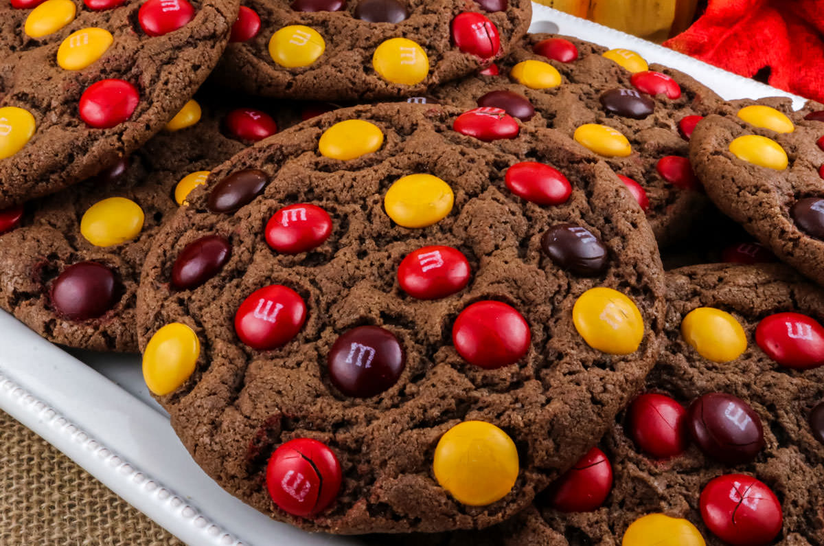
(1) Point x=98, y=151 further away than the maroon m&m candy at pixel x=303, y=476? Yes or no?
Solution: yes
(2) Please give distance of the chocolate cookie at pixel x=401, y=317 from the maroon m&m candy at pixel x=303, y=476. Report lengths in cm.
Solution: 3.4 centimeters
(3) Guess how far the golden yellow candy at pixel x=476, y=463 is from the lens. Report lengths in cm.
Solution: 18.3 centimeters
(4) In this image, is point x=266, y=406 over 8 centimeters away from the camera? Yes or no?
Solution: yes
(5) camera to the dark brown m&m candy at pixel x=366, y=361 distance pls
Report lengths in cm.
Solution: 19.4 centimeters
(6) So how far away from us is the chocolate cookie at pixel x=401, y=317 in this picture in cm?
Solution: 20.3 centimeters
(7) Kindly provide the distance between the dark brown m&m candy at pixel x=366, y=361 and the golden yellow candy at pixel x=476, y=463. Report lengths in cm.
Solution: 2.6 centimeters
